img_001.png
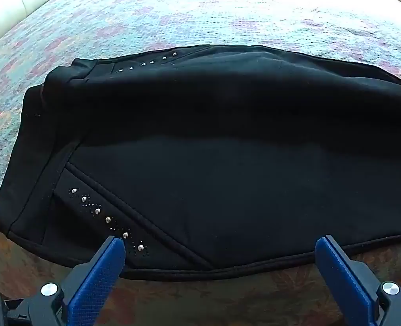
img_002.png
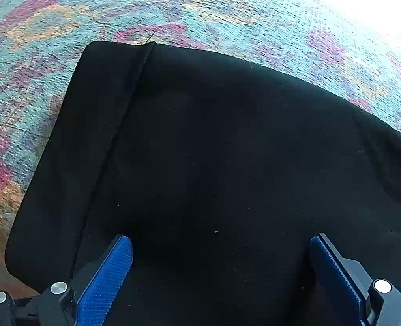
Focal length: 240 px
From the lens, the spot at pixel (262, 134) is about 13 centimeters away.
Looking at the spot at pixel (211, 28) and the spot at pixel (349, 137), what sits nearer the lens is the spot at pixel (349, 137).
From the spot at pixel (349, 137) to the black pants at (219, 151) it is 10 centimeters.
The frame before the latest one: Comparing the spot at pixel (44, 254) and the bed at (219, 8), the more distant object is the bed at (219, 8).
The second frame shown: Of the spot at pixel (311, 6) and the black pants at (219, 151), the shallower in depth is the black pants at (219, 151).
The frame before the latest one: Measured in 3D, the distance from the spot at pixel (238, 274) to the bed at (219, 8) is 60 centimeters.
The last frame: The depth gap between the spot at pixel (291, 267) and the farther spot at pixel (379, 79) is 12 centimeters.
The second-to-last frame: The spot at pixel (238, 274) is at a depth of 19 centimeters.
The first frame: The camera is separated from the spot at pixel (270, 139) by 26 centimeters.
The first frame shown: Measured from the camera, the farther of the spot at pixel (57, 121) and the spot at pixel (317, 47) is the spot at pixel (317, 47).
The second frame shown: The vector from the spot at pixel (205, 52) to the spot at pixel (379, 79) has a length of 24 centimeters.
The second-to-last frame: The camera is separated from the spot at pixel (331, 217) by 21 centimeters.
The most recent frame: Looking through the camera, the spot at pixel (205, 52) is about 15 centimeters away.
